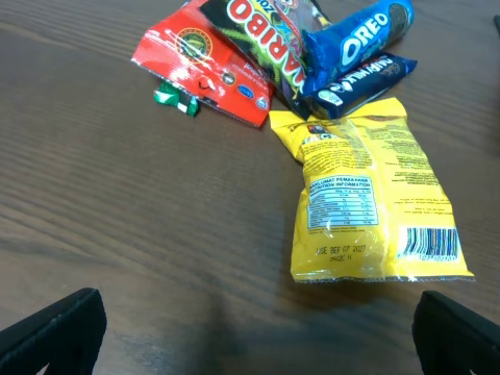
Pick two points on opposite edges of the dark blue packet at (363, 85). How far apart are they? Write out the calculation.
Actual size ≈ 3.0 cm
Opposite edges: (354, 70), (372, 99)
Size in pixels = √((372 - 354)² + (99 - 70)²) = 34 px
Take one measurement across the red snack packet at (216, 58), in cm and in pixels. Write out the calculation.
Actual size ≈ 10.3 cm
Opposite edges: (157, 24), (272, 90)
Size in pixels = √((272 - 157)² + (90 - 24)²) = 133 px
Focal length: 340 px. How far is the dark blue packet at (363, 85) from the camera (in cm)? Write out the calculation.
Depth = focal length × actual size / size in pixels = 340 × 3.0 / 34 = 30.0 cm
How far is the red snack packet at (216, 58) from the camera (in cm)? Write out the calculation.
Depth = focal length × actual size / size in pixels = 340 × 10.3 / 133 = 26.3 cm
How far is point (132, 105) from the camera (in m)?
0.283
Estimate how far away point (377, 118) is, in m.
0.261
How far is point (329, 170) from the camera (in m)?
0.212
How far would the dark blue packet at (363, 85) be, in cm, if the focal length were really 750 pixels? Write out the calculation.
Depth = focal length × actual size / size in pixels = 750 × 3.0 / 34 = 66.2 cm
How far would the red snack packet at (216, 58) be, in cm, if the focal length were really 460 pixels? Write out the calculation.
Depth = focal length × actual size / size in pixels = 460 × 10.3 / 133 = 35.6 cm
